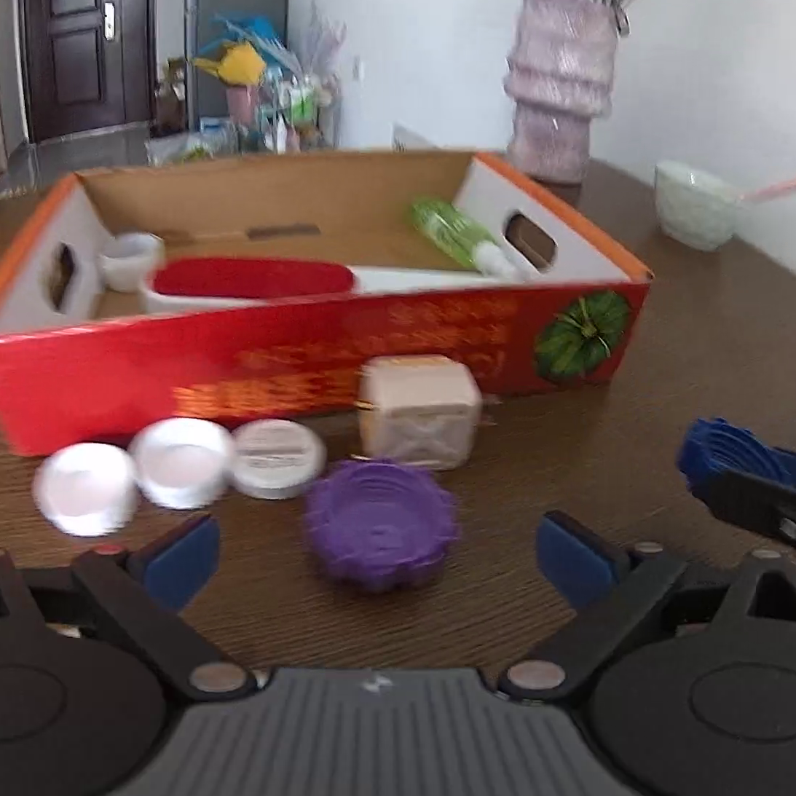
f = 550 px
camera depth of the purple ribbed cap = 0.189 meters.
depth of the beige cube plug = 0.219 meters.
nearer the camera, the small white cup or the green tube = The small white cup.
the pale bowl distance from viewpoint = 0.476 meters.
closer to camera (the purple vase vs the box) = The box.
